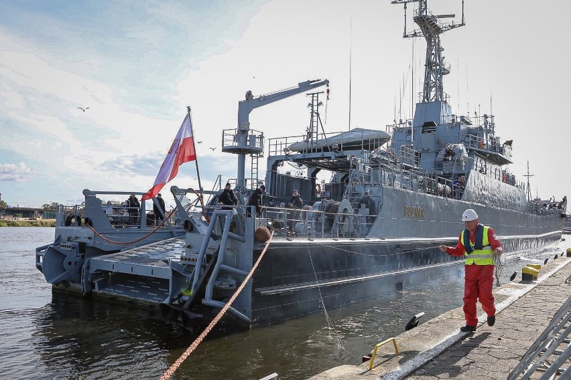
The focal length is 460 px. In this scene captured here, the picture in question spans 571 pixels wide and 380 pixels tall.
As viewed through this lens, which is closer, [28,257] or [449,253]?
[449,253]

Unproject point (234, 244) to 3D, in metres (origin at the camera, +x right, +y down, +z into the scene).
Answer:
(-0.93, 1.01, 8.41)

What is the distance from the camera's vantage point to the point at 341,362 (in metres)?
6.76

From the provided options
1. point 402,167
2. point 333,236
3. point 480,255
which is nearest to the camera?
point 480,255

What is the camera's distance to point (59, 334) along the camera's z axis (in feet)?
26.7

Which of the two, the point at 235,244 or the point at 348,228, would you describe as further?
the point at 348,228

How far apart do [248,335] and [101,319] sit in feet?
10.9

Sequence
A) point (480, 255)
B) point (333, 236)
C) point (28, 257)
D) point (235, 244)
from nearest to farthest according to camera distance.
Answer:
point (480, 255) < point (235, 244) < point (333, 236) < point (28, 257)

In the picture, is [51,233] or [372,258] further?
[51,233]

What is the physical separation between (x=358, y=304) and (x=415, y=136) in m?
11.7

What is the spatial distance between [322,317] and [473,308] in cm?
419

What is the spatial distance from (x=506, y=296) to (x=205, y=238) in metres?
5.66

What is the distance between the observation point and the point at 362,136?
14273 mm

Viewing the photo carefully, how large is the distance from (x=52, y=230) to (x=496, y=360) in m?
70.7

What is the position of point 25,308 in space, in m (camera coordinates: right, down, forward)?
(-5.80, 2.64, 10.18)

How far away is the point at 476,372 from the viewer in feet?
14.5

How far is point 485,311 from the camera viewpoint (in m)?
6.09

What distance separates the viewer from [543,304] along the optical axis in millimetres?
7844

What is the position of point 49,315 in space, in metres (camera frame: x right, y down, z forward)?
(-4.93, 2.62, 9.50)

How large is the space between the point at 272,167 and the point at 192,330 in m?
8.79

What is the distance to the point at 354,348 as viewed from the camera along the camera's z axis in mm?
7543

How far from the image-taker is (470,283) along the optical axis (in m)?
6.06

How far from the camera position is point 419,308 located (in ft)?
35.7
